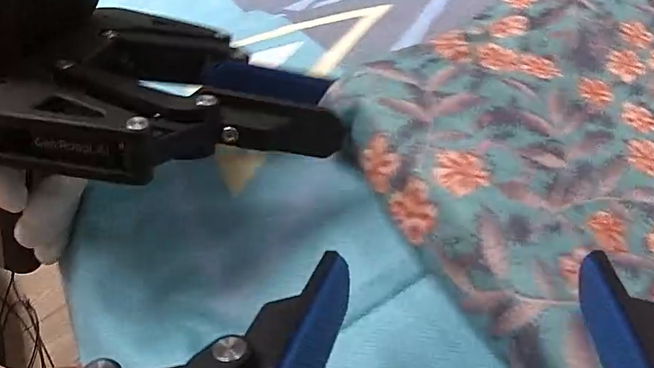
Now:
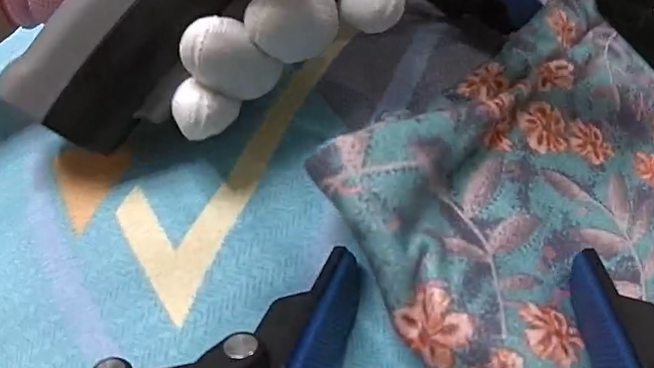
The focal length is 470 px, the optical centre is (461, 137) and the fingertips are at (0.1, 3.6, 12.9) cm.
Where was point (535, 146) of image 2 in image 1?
[484, 70]
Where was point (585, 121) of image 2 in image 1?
[536, 55]
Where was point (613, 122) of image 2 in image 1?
[566, 56]
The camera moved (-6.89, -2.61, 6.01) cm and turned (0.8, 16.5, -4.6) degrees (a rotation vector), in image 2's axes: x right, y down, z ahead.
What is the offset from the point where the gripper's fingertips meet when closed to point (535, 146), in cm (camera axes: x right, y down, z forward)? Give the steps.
Match in image 1: (484, 70)
Lens distortion: small
Without the rotation = (484, 70) rotated by (-0.8, -16.5, 4.6) degrees = (352, 72)
Disparity in x = 352 - 535 = -183 px
Pixels from centre = 352 - 461 = -109 px
Depth = (focal length * move right - pixels from centre * move ahead) / disparity = (470 * (-6.89) - (-109) * 6.01) / (-183) = (-3238.3 - (-655.09)) / (-183) = -2583.21 / (-183) = 14.1 cm
Right of the camera = (x - centre x) * depth / focal length = (535 - 461) * 14.1 / 470 = 2.2 cm
Down from the camera = (y - centre y) * depth / focal length = (146 - 137) * 14.1 / 470 = 0.3 cm
From the fingertips = (right, down, depth) - fingertips = (2.2, 0.3, 14.1) - (0.1, 3.6, 12.9) = (2.1, -3.3, 1.2) cm
Is that point where the fingertips would close? no
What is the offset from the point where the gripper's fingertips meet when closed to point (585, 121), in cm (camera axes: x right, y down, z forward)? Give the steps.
Match in image 1: (536, 55)
Lens distortion: small
Without the rotation = (536, 55) rotated by (-0.8, -16.5, 4.6) degrees = (406, 63)
Disparity in x = 406 - 585 = -179 px
Pixels from centre = 406 - 461 = -55 px
Depth = (focal length * move right - pixels from centre * move ahead) / disparity = (470 * (-6.89) - (-55) * 6.01) / (-179) = (-3238.3 - (-330.55)) / (-179) = -2907.75 / (-179) = 16.2 cm
Right of the camera = (x - centre x) * depth / focal length = (585 - 461) * 16.2 / 470 = 4.3 cm
Down from the camera = (y - centre y) * depth / focal length = (121 - 137) * 16.2 / 470 = -0.6 cm
From the fingertips = (right, down, depth) - fingertips = (4.3, -0.6, 16.2) - (0.1, 3.6, 12.9) = (4.2, -4.2, 3.3) cm
Is that point where the fingertips would close? no
